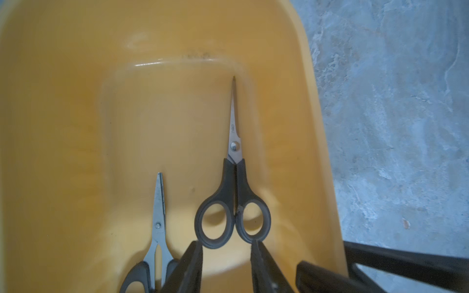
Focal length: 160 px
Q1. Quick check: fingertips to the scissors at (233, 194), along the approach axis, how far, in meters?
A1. about 0.043 meters

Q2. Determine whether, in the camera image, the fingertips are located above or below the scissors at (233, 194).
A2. below

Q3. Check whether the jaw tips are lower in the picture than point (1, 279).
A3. no

